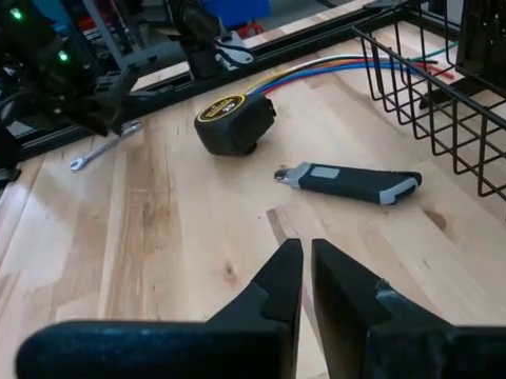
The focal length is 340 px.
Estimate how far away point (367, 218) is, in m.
0.32
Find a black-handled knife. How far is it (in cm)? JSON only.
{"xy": [382, 187], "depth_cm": 30.8}
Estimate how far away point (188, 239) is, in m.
0.35
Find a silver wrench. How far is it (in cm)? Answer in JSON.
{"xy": [81, 161], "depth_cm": 51.4}
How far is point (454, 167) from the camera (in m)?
0.33
